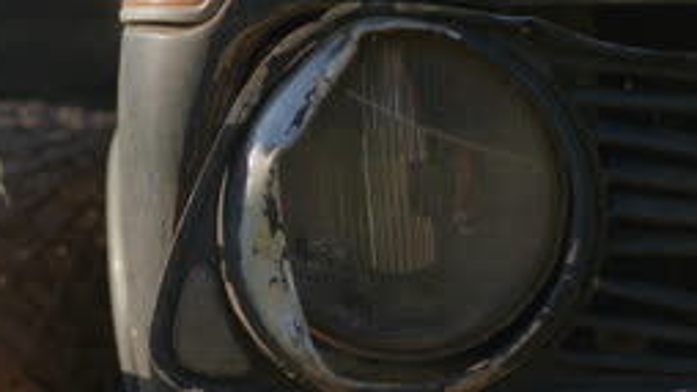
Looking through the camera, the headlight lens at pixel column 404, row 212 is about 99 cm away.
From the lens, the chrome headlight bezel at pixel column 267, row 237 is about 98 cm away.
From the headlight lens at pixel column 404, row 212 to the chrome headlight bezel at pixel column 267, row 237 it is 7 cm.
